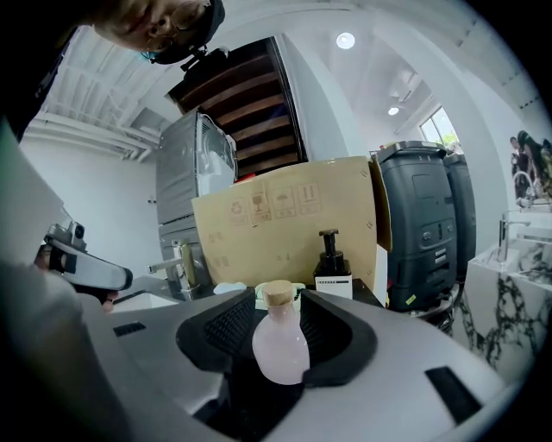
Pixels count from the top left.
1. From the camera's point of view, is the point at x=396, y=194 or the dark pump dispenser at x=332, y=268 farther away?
The farther one is the point at x=396, y=194.
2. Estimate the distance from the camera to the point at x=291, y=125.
About 1466 mm.
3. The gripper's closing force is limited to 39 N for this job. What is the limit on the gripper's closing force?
The closing force is limited to 39 N.
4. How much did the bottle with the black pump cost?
The photo can't tell us what that bottle cost.
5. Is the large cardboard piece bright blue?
No, the cardboard is tan.
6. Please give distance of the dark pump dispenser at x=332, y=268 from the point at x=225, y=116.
I get 1980 mm.
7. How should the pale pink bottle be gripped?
Gently around its body, keeping it upright.
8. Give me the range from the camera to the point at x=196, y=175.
About 705 mm.
